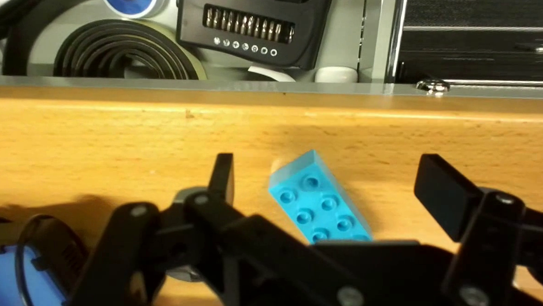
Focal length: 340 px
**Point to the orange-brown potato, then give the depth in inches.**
No orange-brown potato in view, so I can't say.

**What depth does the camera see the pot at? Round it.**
This image doesn't seem to have a pot in it.

**I want to know how far the surface at column 177, row 103 is from the camera. Round it.**
Maybe 8 in.

**Locate the block and estimate the distance from the camera (inches).**
column 317, row 200, 8 in

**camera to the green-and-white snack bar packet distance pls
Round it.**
I don't see a green-and-white snack bar packet.

